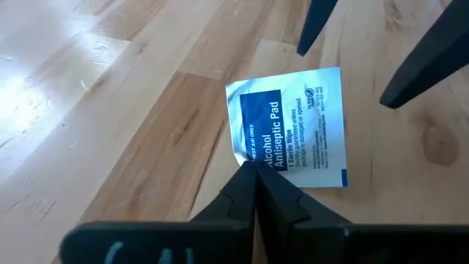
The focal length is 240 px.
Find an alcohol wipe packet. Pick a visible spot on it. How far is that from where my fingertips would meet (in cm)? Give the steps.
Where the fingertips would meet: pixel (258, 176), depth ≈ 11.0 cm
Alcohol wipe packet: pixel (286, 114), depth ≈ 10.3 cm
Forward = object depth - fingertip depth = 10.3 - 11.0 = -0.7 cm
Right of the fingertips ≈ 1.2 cm
Down from the fingertips ≈ -2.8 cm
Straight-line distance = sqrt(forward^2 + right^2 + down^2) = sqrt((-0.7)^2 + 1.2^2 + (-2.8)^2) = 3.1 cm
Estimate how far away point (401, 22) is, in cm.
16.5
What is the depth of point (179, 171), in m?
0.104
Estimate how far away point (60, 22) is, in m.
0.166
